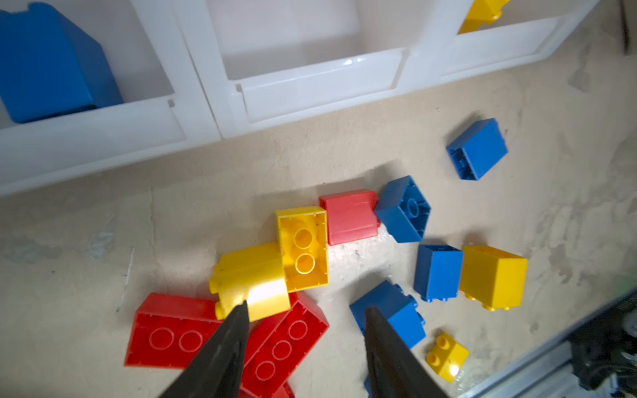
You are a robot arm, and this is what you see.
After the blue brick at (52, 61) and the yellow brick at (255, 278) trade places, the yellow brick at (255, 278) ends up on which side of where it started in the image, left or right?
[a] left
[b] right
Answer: [a] left
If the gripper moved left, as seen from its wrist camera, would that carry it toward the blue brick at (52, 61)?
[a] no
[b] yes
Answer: [b] yes
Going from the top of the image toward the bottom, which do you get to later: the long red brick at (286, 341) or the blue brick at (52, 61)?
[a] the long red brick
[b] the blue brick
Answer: [a] the long red brick
